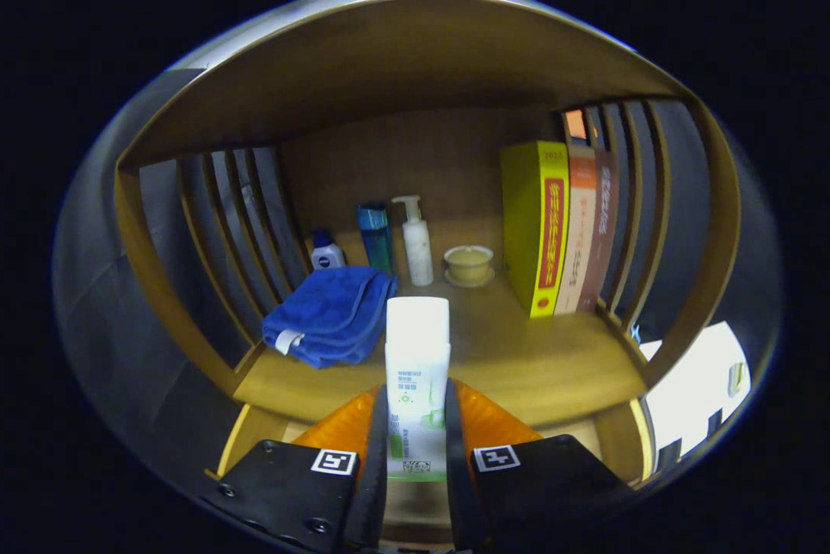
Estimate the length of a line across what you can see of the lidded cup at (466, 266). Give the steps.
Physical span ≈ 8.0 cm
Opposite edges: (446, 268), (492, 264)
Span in the image = √((492 - 446)² + (268 - 264)²) = 46 px
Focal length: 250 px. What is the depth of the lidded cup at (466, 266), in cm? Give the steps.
Distance = focal length · physical span / span in the image = 250 · 8.0 / 46 = 43.5 cm
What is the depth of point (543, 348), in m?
0.295
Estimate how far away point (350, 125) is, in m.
0.350
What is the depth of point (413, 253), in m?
0.445
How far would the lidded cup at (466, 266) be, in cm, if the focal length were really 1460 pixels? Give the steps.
Distance = focal length · physical span / span in the image = 1460 · 8.0 / 46 = 253.9 cm
